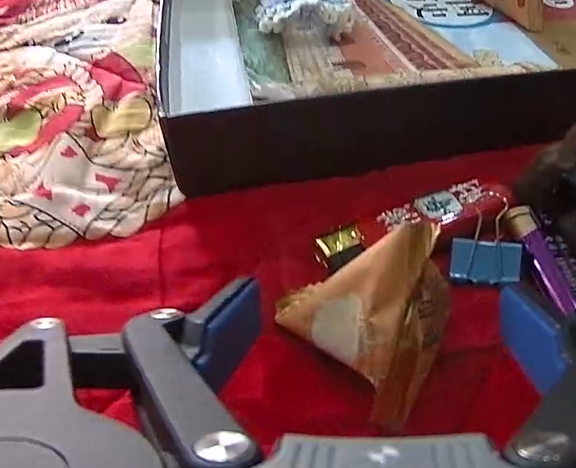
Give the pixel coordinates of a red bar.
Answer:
(437,204)

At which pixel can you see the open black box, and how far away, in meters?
(444, 129), 0.226 meters

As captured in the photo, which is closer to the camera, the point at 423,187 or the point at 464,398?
the point at 464,398

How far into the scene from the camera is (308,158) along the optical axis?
224 millimetres

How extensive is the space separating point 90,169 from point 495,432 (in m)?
0.199

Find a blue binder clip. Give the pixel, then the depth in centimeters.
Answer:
(485, 261), 19.1 centimeters

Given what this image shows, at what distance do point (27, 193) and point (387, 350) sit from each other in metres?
0.174

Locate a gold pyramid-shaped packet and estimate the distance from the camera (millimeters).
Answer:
[377, 322], 148 millimeters

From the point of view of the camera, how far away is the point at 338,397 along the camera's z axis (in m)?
0.165

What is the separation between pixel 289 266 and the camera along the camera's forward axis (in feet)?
0.662

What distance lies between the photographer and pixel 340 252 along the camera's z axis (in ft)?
0.633

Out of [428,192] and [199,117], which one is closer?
[199,117]

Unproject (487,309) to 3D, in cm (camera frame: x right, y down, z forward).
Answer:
(6.8, 2.8, 18.2)

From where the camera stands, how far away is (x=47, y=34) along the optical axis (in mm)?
342

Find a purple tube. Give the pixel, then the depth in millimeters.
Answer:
[563, 270], 181 millimeters

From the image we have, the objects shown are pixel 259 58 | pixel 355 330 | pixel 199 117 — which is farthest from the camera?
pixel 259 58

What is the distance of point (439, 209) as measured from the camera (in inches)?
8.05

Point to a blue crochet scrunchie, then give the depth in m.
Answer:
(303,11), 0.283 m

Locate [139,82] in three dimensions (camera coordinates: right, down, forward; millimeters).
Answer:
(-85, -81, 293)

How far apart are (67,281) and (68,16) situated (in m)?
0.247

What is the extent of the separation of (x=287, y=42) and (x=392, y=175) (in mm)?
120

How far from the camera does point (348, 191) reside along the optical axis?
22.7 cm

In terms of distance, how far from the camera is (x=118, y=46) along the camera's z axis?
1.055 feet
